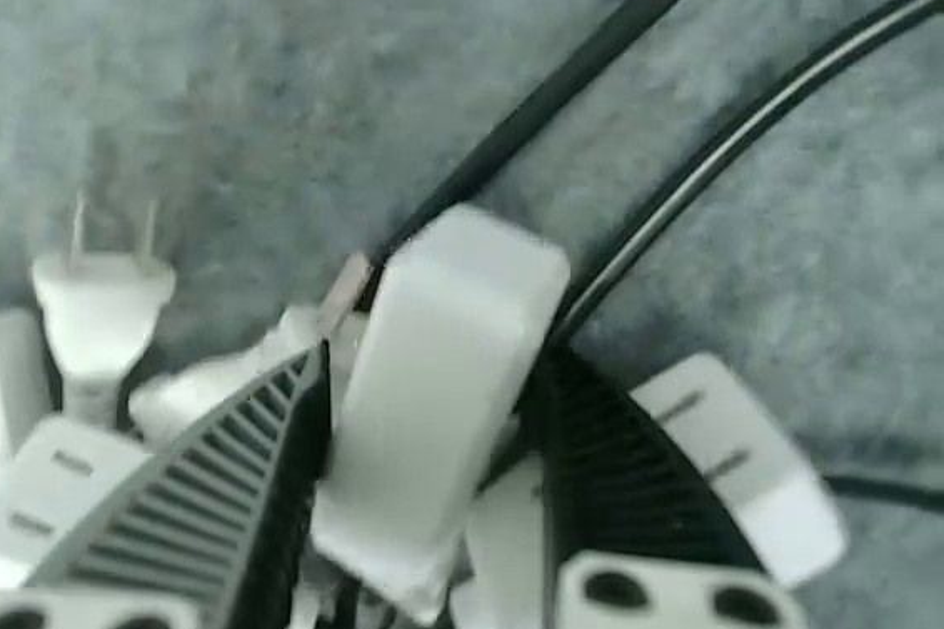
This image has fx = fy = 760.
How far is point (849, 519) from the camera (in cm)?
12.3
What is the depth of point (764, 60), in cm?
11.3
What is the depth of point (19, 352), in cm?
14.3
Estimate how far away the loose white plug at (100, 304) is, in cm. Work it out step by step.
Actual span ≈ 2.5 cm
Edge pixels: (31, 273), (154, 328)
Span in pixels = sqrt((154 - 31)^2 + (328 - 273)^2) = 135 px
Distance = focal length * actual span / span in pixels = 760 * 2.5 / 135 = 14.1 cm
